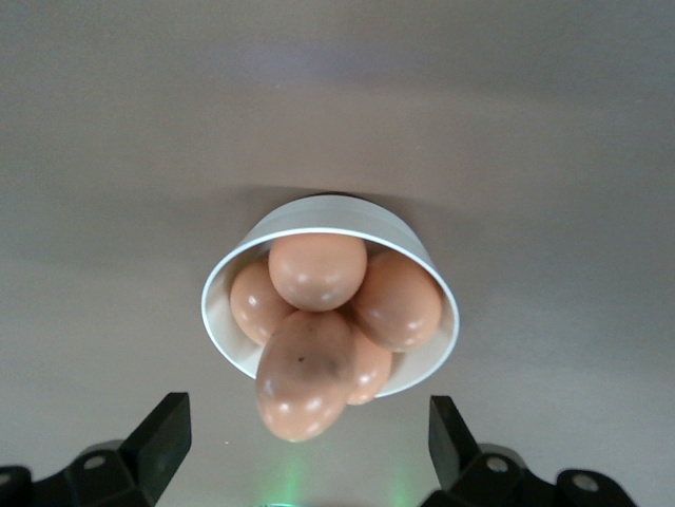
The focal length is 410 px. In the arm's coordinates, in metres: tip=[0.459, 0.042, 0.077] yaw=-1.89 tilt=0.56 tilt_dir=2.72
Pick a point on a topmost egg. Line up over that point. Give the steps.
Topmost egg: pixel (307, 372)
Going straight down, the gripper lands at: (313, 403)
Gap right in the image ≈ -0.002 m
Gap up in the image ≈ 0.017 m
Image right, in the arm's axes = (cos(yaw), sin(yaw)) = (cos(-1.89), sin(-1.89)) = (-0.314, -0.949)
Image up, in the arm's axes = (-sin(yaw), cos(yaw)) = (0.949, -0.314)
Move = gap right * image right + gap up * image up = -0.002 * (-0.314, -0.949) + 0.017 * (0.949, -0.314) = (0.017, -0.003) m
Target = tip + move = (0.459, 0.042) + (0.017, -0.003) = (0.476, 0.039) m
Length of the move = sqrt(0.017^2 + (-0.003)^2) = 0.017 m
Already lined up (within 0.02 m)? 0.017 < 0.02, so yes
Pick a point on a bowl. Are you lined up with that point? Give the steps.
Bowl: pixel (422, 255)
Going straight down, the gripper lands at: (313, 403)
Gap right in the image ≈ 0.044 m
Gap up in the image ≈ 0.039 m
Image right, in the arm's axes = (cos(yaw), sin(yaw)) = (cos(-1.89), sin(-1.89)) = (-0.314, -0.949)
Image up, in the arm's axes = (-sin(yaw), cos(yaw)) = (0.949, -0.314)
Move = gap right * image right + gap up * image up = 0.044 * (-0.314, -0.949) + 0.039 * (0.949, -0.314) = (0.023, -0.054) m
Target = tip + move = (0.459, 0.042) + (0.023, -0.054) = (0.482, -0.012) m
Length of the move = sqrt(0.023^2 + (-0.054)^2) = 0.059 m
Lined up (within 0.02 m)? 0.059 >= 0.02, so no
